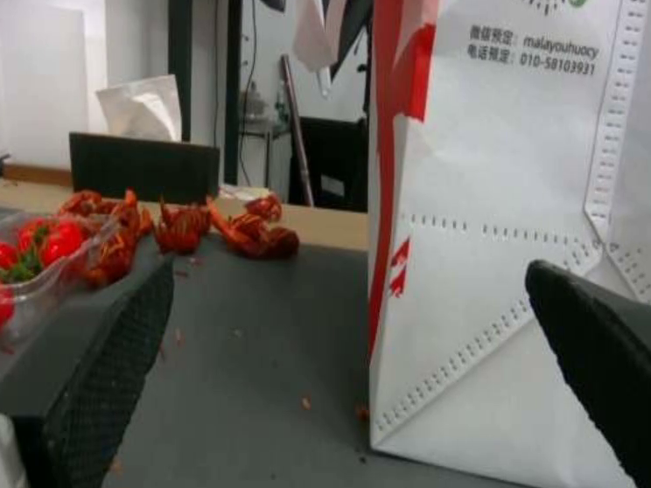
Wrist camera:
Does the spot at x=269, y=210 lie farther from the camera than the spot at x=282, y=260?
Yes.

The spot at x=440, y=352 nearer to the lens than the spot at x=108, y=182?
Yes.

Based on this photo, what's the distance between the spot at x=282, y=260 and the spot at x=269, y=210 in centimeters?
17.0 centimeters.

